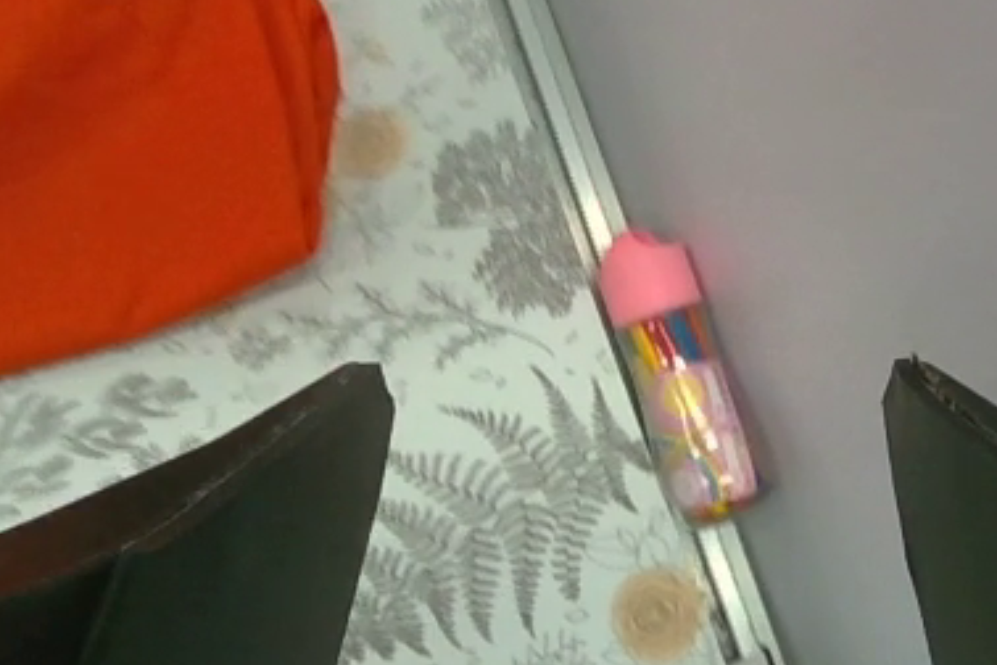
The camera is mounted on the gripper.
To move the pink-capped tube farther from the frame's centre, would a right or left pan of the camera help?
left
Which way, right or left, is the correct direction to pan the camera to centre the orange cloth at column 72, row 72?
left
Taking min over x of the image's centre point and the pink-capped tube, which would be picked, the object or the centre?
the centre
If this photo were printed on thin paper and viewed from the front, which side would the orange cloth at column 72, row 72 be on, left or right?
left
